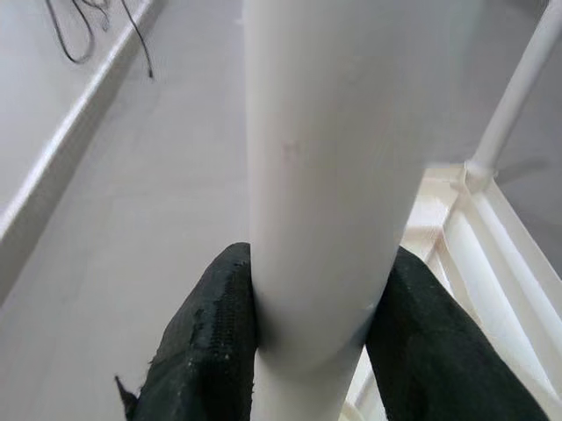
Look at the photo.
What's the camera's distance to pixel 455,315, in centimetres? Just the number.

6.4

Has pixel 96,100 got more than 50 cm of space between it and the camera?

Yes

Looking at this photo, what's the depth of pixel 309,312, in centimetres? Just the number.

6.9

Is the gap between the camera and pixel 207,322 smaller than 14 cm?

Yes

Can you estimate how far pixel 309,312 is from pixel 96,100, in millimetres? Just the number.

1067

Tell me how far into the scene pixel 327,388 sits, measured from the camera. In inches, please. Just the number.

3.4

